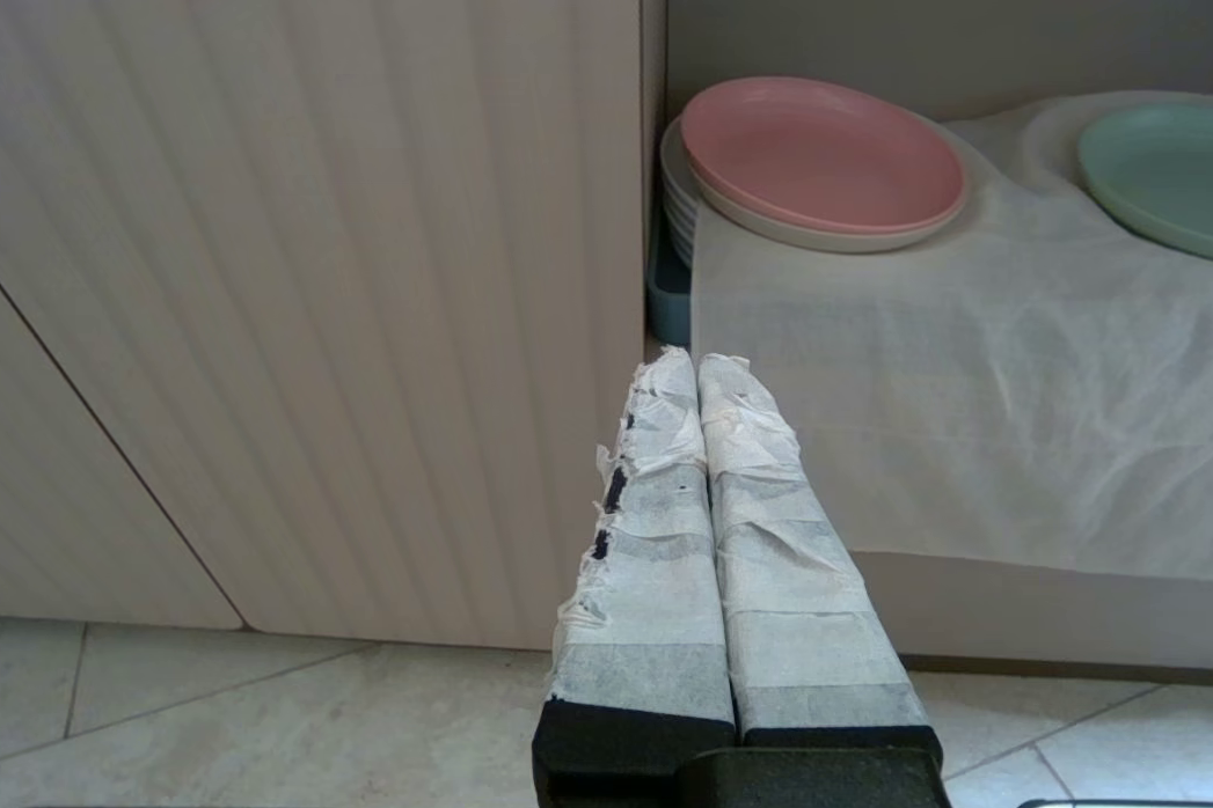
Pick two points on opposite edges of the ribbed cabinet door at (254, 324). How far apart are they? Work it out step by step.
True size ≈ 39.0 cm
Endpoints: (34, 324), (641, 324)
Size in pixels = 641 − 34 = 607 px
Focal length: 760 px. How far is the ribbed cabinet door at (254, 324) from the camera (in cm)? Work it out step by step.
Distance from the camera = focal length × true size / size in pixels = 760 × 39.0 / 607 = 48.8 cm
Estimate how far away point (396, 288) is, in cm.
43.9
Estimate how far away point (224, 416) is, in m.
0.530
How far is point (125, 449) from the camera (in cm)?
56.6
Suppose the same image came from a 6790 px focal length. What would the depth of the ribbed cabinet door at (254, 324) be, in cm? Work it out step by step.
Distance from the camera = focal length × true size / size in pixels = 6790 × 39.0 / 607 = 436.3 cm
